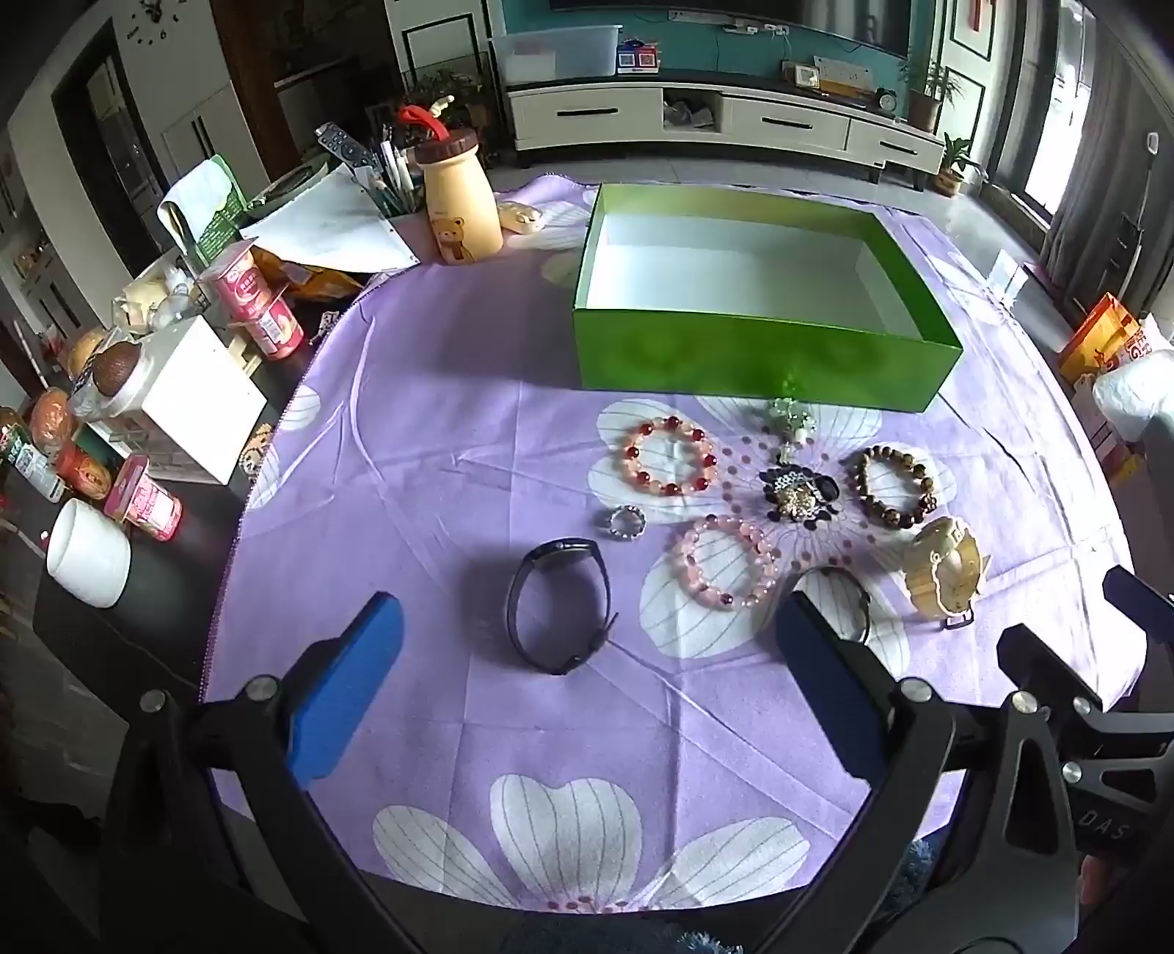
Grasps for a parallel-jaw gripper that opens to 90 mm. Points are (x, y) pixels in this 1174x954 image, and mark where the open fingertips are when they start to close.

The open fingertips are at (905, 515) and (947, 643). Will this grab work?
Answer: Yes

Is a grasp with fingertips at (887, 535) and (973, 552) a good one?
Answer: No

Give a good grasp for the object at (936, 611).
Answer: [[883, 564], [957, 562]]

